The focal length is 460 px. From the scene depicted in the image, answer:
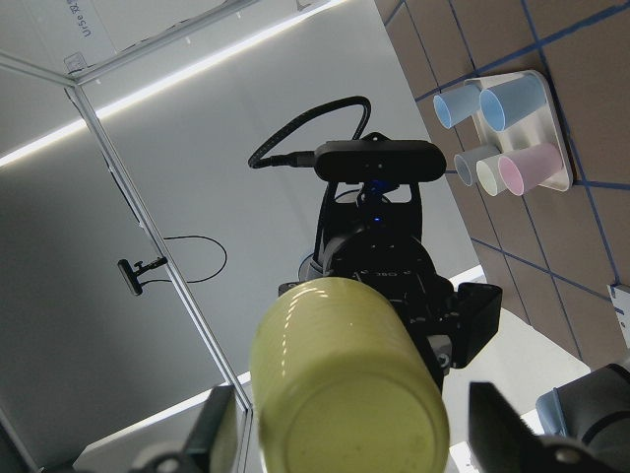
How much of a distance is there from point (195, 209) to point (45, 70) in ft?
3.240

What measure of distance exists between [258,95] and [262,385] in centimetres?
199.6

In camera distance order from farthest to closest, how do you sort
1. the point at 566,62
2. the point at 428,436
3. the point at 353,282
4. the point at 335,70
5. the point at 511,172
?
the point at 335,70, the point at 511,172, the point at 566,62, the point at 353,282, the point at 428,436

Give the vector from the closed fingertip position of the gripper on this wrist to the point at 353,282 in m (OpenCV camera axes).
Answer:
(0.004, -0.038, 0.036)

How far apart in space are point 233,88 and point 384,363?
2.027 m

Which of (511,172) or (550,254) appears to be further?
(550,254)

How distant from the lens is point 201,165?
81.78 inches

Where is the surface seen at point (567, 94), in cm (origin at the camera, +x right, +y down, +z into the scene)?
(38.2, -21.7, 69.5)

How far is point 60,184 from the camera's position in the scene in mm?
2238

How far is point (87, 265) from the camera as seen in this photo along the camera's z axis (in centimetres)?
232.8

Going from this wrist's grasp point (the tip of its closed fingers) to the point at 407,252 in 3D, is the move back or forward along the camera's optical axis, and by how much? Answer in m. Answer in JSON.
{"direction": "forward", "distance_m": 0.133}

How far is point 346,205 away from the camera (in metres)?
0.345

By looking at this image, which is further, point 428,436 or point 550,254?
point 550,254

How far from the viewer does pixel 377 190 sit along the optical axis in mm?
310

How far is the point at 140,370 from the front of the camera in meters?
2.460

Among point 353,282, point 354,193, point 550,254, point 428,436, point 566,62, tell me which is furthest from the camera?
point 550,254

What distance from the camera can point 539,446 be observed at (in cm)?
11.1

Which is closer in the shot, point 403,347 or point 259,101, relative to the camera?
point 403,347

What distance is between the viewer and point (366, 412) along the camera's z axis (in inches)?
5.55

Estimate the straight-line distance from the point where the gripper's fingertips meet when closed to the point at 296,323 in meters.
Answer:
0.033

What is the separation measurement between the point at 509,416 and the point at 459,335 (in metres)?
0.109

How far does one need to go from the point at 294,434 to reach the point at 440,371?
9.6 cm

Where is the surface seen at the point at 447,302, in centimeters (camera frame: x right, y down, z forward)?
(7.5, 3.8, 26.5)

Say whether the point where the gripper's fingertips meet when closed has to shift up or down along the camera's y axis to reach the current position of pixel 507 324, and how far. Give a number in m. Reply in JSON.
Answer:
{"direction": "down", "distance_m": 0.273}

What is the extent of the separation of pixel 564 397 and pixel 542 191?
40.1cm

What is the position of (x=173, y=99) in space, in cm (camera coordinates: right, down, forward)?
(-62.9, -60.4, 201.1)

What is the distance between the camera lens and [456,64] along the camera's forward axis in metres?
1.024
